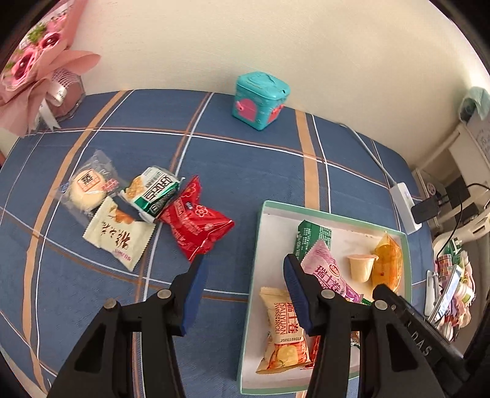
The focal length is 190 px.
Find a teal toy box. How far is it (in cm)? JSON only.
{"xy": [261, 95], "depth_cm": 25.2}
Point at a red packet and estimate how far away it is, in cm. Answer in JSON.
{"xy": [196, 226], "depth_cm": 18.4}
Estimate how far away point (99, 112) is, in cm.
27.7
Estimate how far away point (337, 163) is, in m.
0.32
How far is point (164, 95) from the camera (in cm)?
32.1
